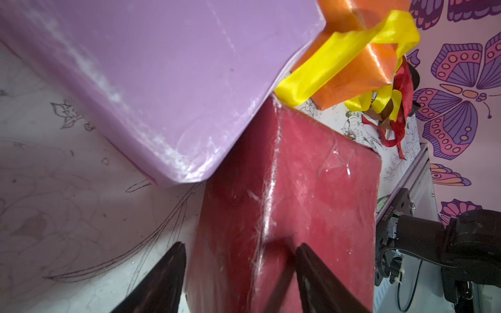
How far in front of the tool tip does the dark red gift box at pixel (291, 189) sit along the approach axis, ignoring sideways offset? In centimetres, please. 1.2 centimetres
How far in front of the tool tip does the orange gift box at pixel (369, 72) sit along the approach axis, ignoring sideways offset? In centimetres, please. 11.2 centimetres
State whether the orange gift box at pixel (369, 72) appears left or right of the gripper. Right
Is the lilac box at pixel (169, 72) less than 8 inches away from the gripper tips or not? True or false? True
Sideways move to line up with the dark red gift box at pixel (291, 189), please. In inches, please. 1.0 inches to the right
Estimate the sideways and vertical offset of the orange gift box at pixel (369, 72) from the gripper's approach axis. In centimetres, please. 11.7 centimetres to the right / 7.8 centimetres up
